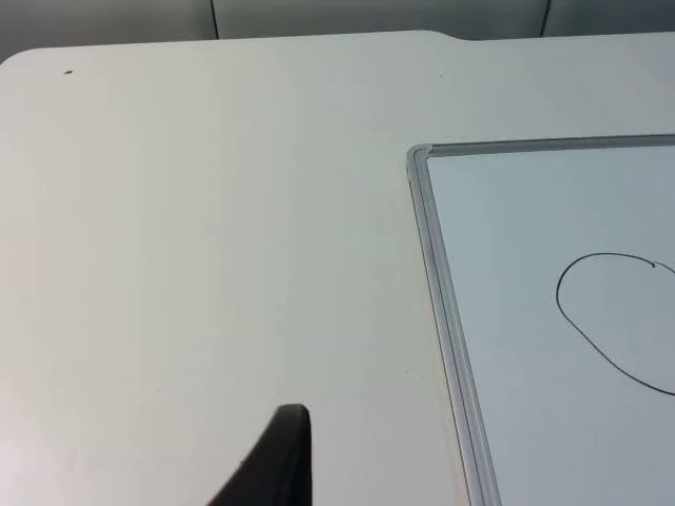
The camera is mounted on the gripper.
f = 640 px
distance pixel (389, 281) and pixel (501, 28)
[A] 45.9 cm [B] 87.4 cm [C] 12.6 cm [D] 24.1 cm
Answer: [A]
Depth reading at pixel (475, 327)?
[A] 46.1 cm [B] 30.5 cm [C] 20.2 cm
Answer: [A]
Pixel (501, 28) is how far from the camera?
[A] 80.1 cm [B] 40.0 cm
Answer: [A]
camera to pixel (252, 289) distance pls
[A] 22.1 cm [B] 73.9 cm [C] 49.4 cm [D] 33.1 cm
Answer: [C]
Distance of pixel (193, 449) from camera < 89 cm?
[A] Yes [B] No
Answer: [A]
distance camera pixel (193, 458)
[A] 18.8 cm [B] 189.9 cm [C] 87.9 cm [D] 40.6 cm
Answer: [D]
